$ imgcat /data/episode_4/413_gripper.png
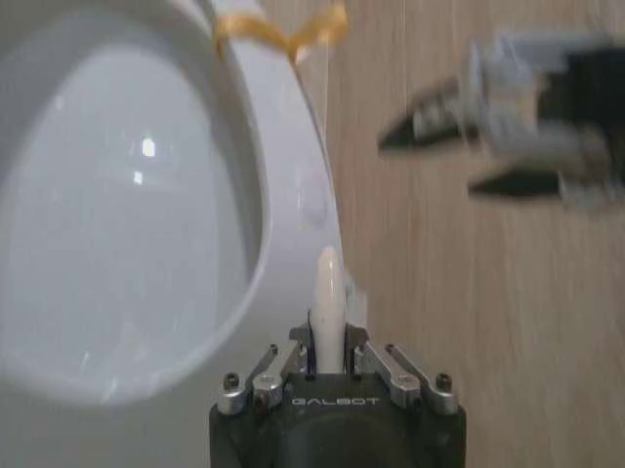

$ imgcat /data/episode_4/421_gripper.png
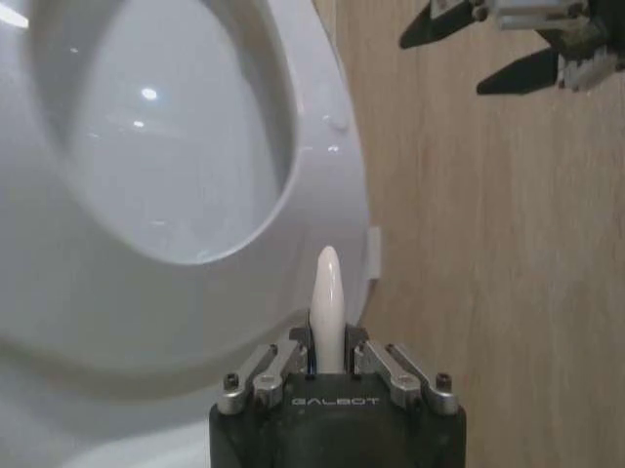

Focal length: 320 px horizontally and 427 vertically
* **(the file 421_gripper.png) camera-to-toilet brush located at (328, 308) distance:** 17.6 centimeters.
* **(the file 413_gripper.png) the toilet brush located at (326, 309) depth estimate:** 17.9 centimeters.
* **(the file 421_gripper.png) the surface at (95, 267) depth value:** 20.6 centimeters.
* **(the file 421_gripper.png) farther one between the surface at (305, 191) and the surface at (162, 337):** The surface at (305, 191).
